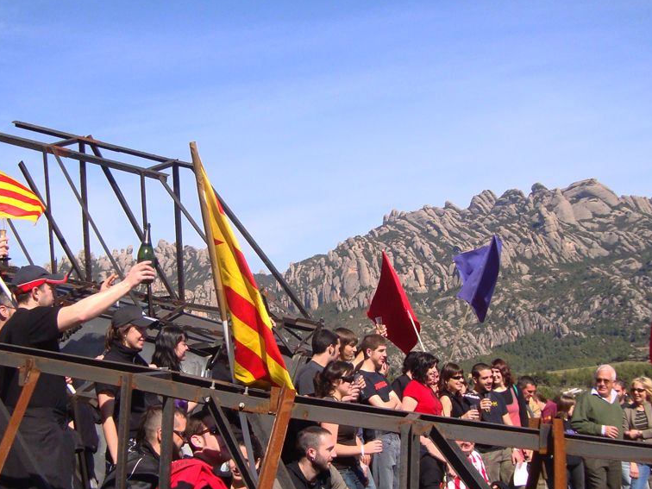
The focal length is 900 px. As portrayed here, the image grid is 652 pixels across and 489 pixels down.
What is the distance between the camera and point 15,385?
187 inches

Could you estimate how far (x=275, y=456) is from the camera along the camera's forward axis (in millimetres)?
3416

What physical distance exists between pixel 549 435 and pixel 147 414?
210 centimetres

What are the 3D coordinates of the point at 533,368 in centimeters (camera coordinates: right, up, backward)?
(1553, -932, -6763)

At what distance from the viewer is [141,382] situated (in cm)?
364

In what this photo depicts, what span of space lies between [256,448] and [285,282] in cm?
490

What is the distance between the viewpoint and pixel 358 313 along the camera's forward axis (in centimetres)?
7219

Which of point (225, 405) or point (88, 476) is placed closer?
point (225, 405)

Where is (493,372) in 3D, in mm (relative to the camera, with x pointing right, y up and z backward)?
(1799, -1372, -9675)

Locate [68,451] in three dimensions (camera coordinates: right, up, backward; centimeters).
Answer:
(-135, -108, -467)

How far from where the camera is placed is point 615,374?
958cm

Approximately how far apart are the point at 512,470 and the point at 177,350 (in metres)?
4.92

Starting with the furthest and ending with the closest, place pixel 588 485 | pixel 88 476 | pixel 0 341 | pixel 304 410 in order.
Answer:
pixel 588 485 > pixel 88 476 > pixel 0 341 > pixel 304 410

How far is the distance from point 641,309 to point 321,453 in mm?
73253

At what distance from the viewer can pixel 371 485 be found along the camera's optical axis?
279 inches

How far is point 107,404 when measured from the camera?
5.57 metres

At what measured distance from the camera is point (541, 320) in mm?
77775

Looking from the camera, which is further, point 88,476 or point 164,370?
point 88,476

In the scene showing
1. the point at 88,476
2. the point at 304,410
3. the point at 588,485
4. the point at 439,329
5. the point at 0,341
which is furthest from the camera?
the point at 439,329

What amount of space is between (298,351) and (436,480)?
3.72 meters

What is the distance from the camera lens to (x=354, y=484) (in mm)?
6786

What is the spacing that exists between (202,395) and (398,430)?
0.81 m

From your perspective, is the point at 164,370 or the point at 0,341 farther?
the point at 0,341
